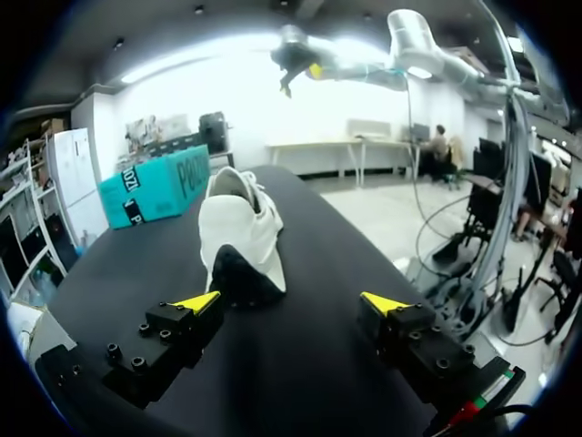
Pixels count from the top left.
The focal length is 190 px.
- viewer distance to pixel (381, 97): 116.2 in.
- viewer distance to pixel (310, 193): 19.9 in.
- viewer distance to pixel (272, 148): 106.8 in.
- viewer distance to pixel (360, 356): 5.1 in.
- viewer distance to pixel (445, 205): 86.0 in.
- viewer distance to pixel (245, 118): 105.6 in.
